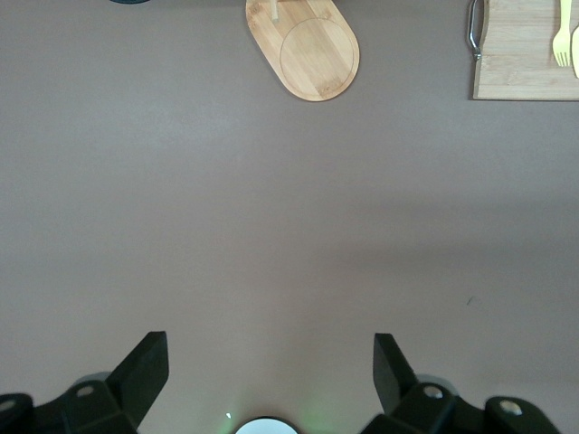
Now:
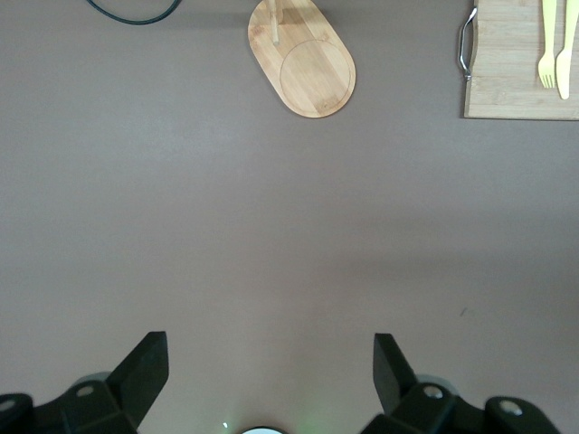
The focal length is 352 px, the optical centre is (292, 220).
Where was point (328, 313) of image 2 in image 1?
[332, 303]
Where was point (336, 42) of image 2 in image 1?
[338, 19]
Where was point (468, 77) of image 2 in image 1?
[477, 56]
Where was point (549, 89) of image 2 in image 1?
[564, 67]
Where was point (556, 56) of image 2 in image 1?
[572, 32]
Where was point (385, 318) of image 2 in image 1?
[390, 308]
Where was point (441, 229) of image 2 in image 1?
[447, 216]
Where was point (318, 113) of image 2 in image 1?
[321, 96]
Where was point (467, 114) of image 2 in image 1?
[476, 95]
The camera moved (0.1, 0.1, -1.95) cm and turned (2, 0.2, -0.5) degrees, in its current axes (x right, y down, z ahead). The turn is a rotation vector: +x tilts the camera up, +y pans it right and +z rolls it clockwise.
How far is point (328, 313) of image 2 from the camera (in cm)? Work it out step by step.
Same point in image 1: (332, 303)
Lens distortion: small
Without the rotation = (332, 303) rotated by (-2, -0.2, 0.5) degrees = (330, 316)
Shift in y = 316 − 313 = 3 px, too small to triangulate
Depth ≈ 66.6 cm
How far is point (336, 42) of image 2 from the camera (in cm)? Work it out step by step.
Same point in image 1: (338, 19)
Lens distortion: small
Without the rotation = (338, 19) rotated by (-2, -0.2, 0.5) degrees = (338, 35)
Shift in y = 35 − 42 = -7 px, too small to triangulate
Depth ≈ 58.8 cm
